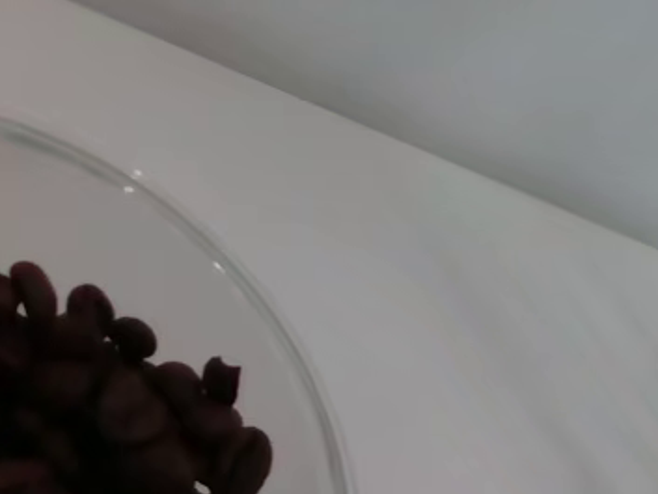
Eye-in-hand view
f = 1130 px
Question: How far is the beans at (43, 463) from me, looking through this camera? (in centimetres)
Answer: The camera is separated from the beans at (43, 463) by 15.1 cm.

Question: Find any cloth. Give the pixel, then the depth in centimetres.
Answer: I don't see any cloth in this image.

